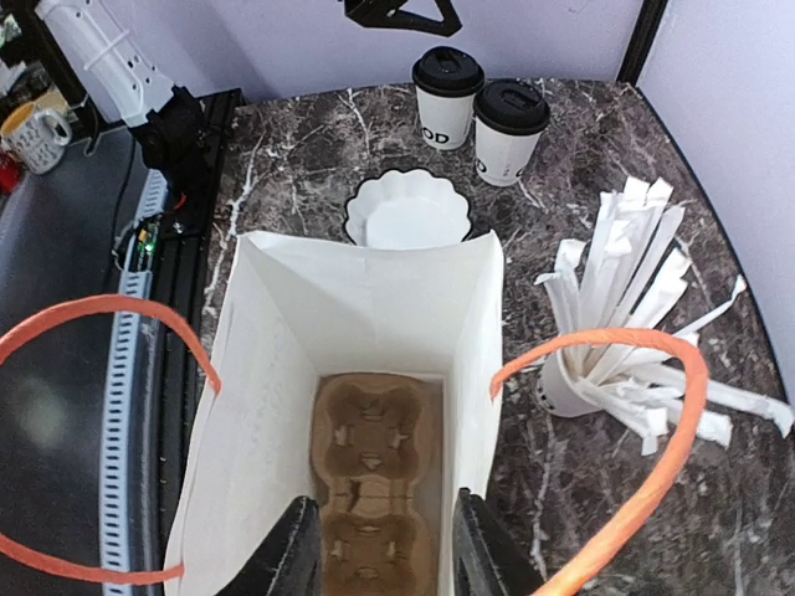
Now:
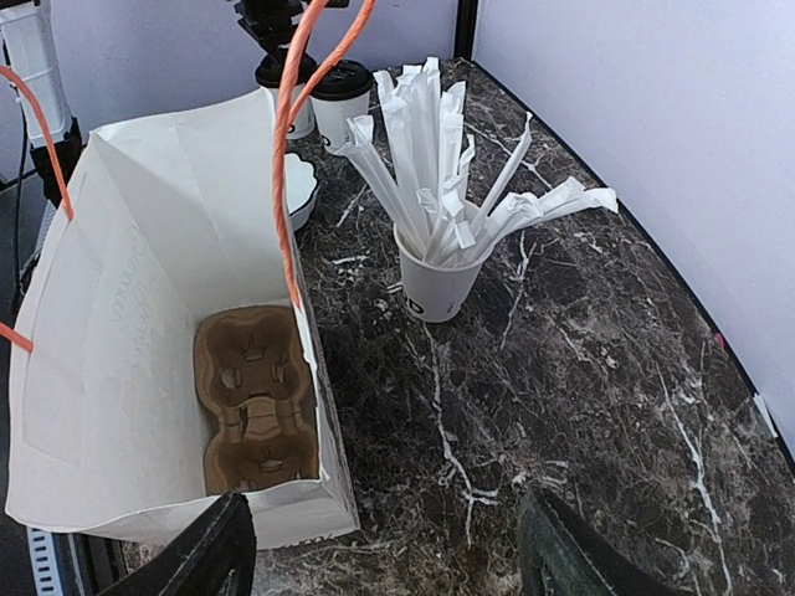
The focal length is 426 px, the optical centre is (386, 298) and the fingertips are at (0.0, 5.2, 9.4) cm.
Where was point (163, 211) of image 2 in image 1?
[319, 313]
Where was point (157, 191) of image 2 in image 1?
[318, 300]
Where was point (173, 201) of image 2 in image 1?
[335, 309]
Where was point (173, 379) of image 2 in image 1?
[292, 462]
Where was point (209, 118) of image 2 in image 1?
[408, 253]
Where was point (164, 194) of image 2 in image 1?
[327, 303]
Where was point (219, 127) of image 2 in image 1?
[417, 260]
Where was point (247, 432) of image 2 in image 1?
[356, 508]
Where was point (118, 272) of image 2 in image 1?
[259, 391]
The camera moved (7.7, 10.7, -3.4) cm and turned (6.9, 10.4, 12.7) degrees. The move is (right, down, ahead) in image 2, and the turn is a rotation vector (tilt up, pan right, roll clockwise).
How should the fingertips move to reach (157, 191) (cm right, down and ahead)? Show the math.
In image 1: (318, 300)
Lens distortion: too large to triangulate
Depth ≈ 24.0 cm
Right of the camera ≈ -14.7 cm
Down from the camera ≈ -6.9 cm
From the fingertips = (right, down, depth) - fingertips = (-14.7, -6.9, 24.0) - (0.0, 5.2, 9.4) = (-14.7, -12.1, 14.6) cm
Is that point where the fingertips would close? no
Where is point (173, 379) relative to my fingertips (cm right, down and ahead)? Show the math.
In image 1: (292, 462)
Lens distortion: significant, but it mostly cancels in the depth
With the camera's turn undone = (292, 462) rotated by (-6.9, -10.4, -12.7) degrees = (249, 563)
Shift in y = 563 - 379 = 184 px
Pixels from centre = 563 - 298 = 265 px
Depth = (focal length * move down - pixels from centre * move ahead) / shift = (426 * 10.7 - 265 * (-3.4)) / 184 = (4558.2 - (-901)) / 184 = 5459.2 / 184 = 29.7 cm
Right of the camera ≈ -16.4 cm
Down from the camera ≈ 6.2 cm
From the fingertips = (right, down, depth) - fingertips = (-16.4, 6.2, 29.7) - (0.0, 5.2, 9.4) = (-16.4, 1.0, 20.3) cm
Is that point where the fingertips would close? no
